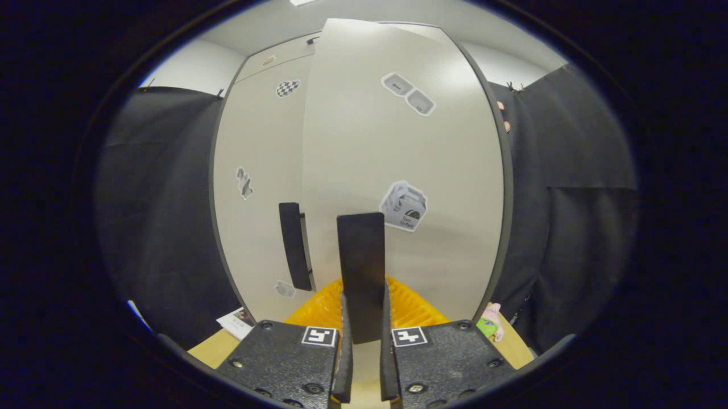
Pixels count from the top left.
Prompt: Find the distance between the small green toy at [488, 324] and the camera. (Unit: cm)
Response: 40.4

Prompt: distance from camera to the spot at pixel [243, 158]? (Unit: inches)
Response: 9.9

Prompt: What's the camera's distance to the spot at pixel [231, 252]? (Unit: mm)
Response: 281

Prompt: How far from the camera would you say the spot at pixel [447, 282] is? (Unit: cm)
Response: 23.2

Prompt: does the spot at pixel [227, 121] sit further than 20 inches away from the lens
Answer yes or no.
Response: No.

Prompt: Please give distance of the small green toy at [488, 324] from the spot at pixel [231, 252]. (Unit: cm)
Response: 80.2

